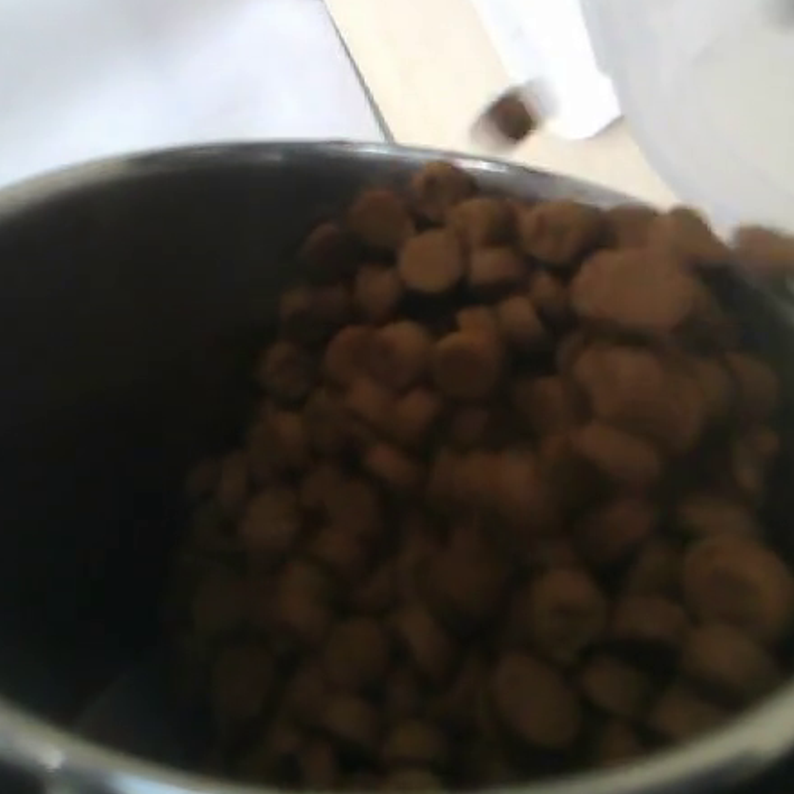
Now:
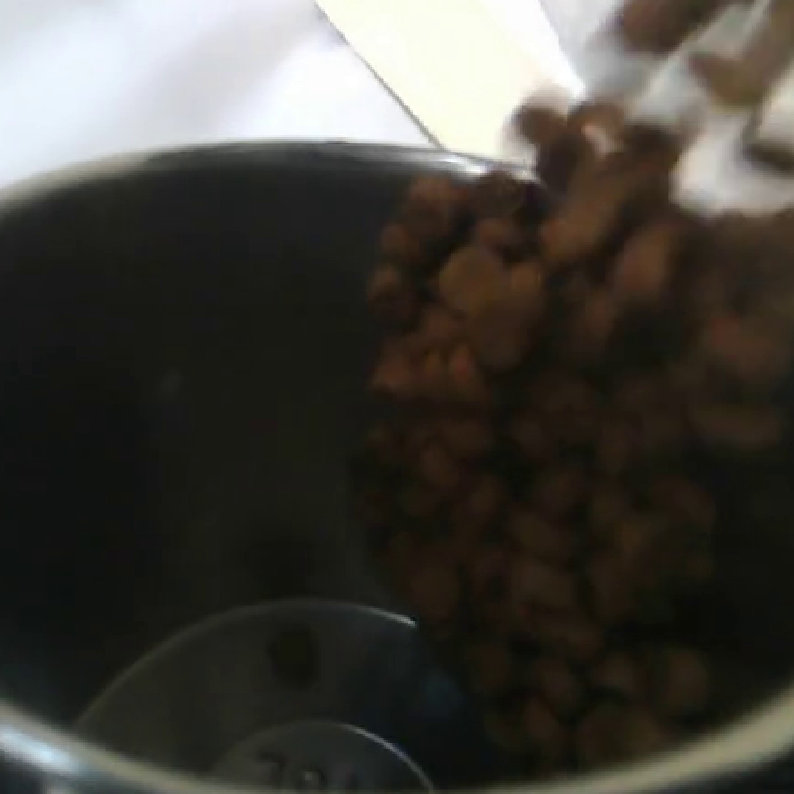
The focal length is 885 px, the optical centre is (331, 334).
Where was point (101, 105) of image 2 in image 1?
out of view
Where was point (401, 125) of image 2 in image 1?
[352, 94]
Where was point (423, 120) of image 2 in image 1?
[375, 95]
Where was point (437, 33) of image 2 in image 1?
[413, 10]
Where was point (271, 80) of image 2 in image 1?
[235, 10]
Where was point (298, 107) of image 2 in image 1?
[256, 45]
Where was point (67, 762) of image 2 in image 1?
on the gripper
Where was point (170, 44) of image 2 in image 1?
out of view
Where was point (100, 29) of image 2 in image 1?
out of view
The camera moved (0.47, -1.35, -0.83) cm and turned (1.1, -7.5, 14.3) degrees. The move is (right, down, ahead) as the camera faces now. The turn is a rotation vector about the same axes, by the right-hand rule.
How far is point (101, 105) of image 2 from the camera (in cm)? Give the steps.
Same point in image 1: out of view, so can't triangulate
Estimated depth ≈ 50.4 cm
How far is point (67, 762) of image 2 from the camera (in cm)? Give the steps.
Same point in image 1: it moves with the camera, so can't triangulate
Estimated depth ≈ 5.2 cm
